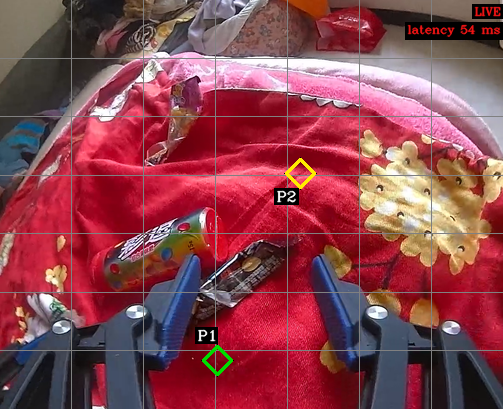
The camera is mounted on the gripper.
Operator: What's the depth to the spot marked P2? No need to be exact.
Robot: It's 15 cm away.
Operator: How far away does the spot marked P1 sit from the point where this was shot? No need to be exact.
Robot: It's roughly 10 cm from the lens.
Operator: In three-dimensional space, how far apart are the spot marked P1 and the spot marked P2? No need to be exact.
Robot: Roughly 11 cm in a straight line.
